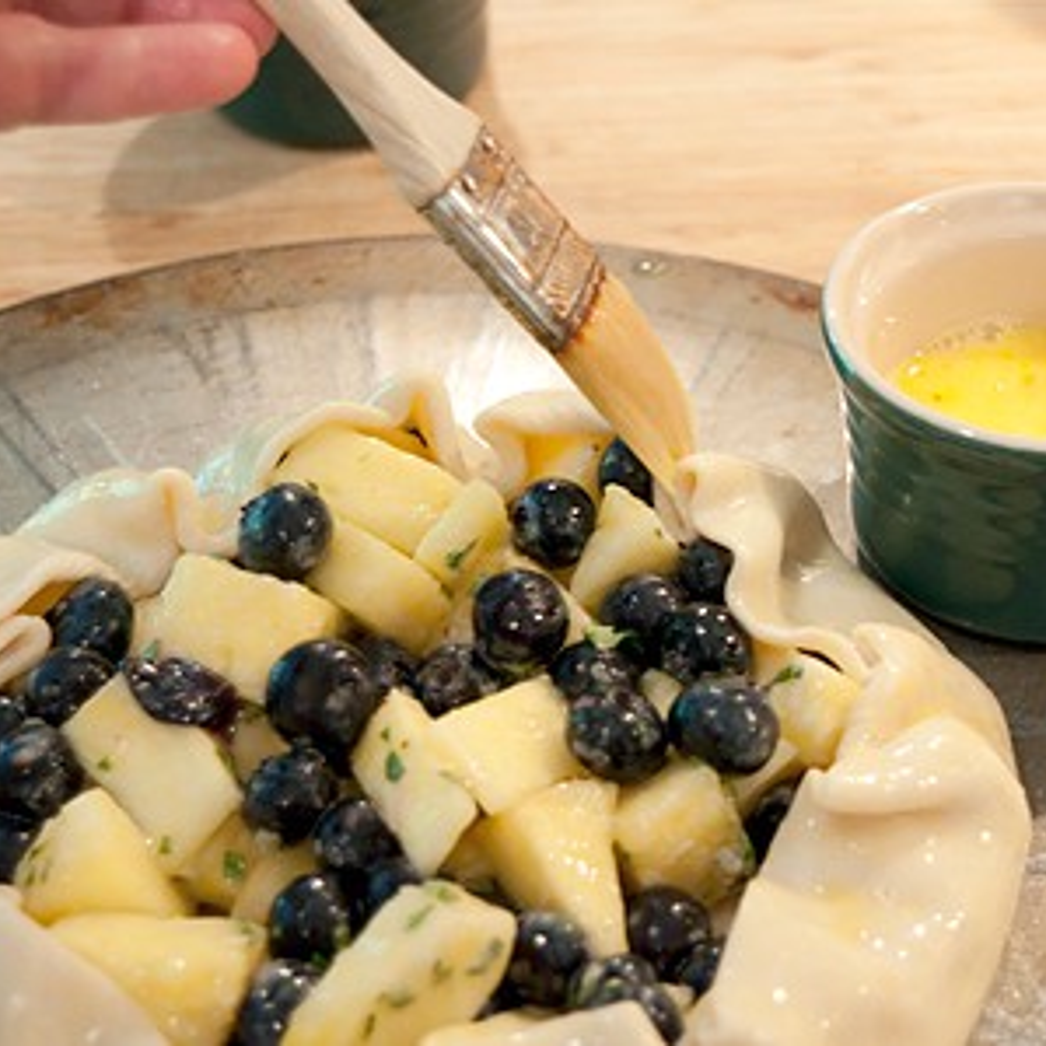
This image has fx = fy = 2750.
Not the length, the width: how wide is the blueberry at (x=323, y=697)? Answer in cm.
1.7

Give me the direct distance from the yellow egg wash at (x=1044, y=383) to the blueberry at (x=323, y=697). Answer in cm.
14.3

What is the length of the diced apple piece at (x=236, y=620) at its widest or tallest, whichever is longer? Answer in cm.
3.1

